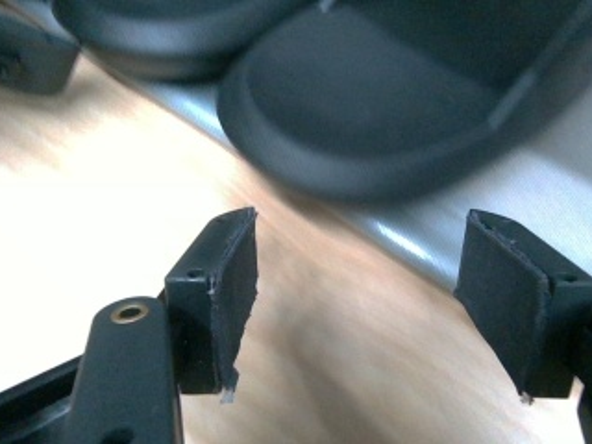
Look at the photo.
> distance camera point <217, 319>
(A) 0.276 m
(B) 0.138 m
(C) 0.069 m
C
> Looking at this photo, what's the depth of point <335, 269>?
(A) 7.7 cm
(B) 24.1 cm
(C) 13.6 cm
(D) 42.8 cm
C
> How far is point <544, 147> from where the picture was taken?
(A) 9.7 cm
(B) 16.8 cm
B
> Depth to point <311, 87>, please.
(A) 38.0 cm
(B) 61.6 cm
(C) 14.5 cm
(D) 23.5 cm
C
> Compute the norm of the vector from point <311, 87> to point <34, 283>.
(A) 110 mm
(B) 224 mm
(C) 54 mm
A
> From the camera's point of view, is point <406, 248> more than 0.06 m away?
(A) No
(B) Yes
B
